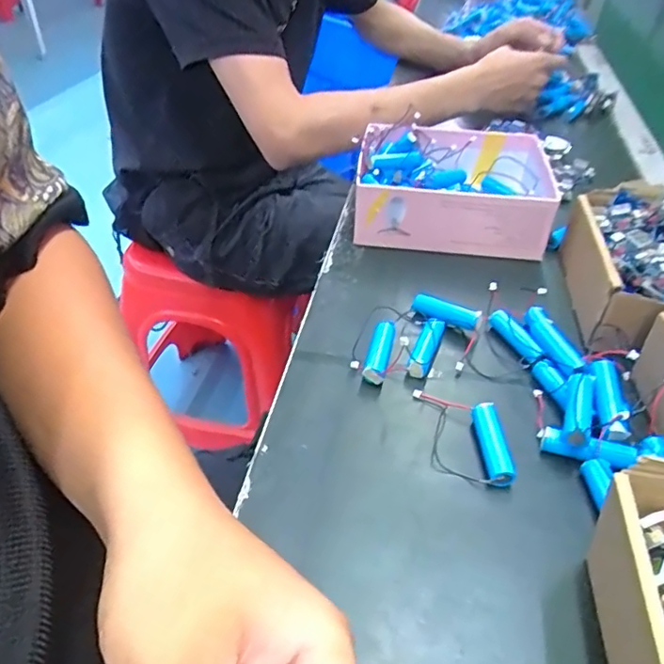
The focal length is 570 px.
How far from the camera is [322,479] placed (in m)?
0.318

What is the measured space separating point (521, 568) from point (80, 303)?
26.8 cm

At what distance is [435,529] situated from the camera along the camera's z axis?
293 millimetres

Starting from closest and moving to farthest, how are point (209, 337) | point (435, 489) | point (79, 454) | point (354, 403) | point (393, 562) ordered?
1. point (79, 454)
2. point (393, 562)
3. point (435, 489)
4. point (354, 403)
5. point (209, 337)

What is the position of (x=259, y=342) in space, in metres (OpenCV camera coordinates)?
(-0.143, 0.021, 1.117)

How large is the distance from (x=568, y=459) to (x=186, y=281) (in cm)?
81.1

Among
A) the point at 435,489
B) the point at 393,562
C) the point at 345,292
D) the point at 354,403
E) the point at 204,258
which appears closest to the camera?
the point at 393,562

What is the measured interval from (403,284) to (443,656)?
278mm

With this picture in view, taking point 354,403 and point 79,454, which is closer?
point 79,454

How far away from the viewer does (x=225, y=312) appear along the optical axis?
1.037 meters

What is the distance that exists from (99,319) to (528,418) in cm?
25.8

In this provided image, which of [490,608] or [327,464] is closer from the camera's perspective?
[490,608]

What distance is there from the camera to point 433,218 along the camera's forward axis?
47.4cm

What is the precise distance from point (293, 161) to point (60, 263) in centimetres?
38.7

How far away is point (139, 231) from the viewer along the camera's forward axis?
968mm

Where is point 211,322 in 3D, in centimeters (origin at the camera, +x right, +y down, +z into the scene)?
(-22.1, -1.8, 103.9)

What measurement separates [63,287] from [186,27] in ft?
1.577

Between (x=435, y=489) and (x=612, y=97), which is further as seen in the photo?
(x=612, y=97)

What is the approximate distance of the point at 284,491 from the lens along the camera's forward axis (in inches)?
12.21

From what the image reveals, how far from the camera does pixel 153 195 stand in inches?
34.96

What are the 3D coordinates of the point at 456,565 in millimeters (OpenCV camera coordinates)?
(61, 114, 277)

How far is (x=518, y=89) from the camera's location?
2.319 ft

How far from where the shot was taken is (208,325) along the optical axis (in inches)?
41.11
